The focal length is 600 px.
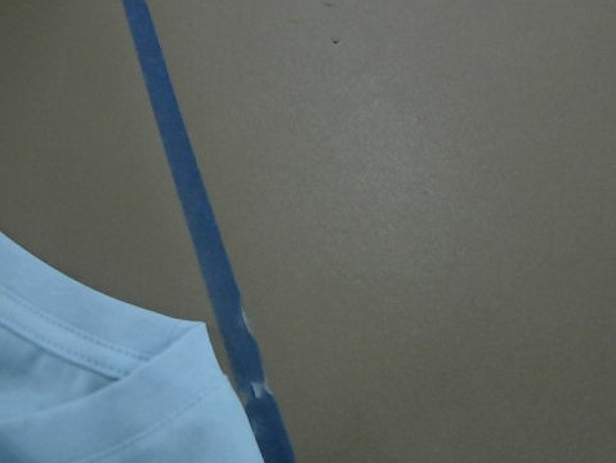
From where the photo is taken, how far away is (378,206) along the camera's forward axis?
0.212 meters

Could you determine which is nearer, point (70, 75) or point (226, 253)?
point (226, 253)

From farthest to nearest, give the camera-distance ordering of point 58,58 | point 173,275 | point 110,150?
point 58,58 → point 110,150 → point 173,275

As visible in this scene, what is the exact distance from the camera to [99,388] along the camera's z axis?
18.3 centimetres

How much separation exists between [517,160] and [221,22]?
0.135 m

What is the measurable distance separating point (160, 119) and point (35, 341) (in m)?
0.095

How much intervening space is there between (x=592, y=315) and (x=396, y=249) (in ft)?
0.212

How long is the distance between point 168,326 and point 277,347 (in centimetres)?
3.6

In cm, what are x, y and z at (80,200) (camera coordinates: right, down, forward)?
(-8.4, -1.1, 21.8)

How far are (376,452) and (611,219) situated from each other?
11.2cm

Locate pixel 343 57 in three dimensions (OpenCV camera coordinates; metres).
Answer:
(0.014, -0.071, 0.244)

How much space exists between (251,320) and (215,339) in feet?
0.043

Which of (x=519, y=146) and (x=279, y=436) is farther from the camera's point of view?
(x=519, y=146)

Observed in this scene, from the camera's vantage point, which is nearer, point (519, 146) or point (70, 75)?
point (519, 146)

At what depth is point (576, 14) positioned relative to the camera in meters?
0.249

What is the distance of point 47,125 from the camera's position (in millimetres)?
234

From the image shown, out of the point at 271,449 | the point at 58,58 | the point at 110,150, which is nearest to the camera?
the point at 271,449

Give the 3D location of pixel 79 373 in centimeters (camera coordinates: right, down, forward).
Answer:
(-7.3, 4.5, 18.6)

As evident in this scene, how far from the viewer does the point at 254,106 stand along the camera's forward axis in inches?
9.23

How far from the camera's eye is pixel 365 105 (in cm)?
23.3

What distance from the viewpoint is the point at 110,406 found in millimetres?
177

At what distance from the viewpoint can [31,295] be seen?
0.199 meters

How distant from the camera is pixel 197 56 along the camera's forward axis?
247 mm
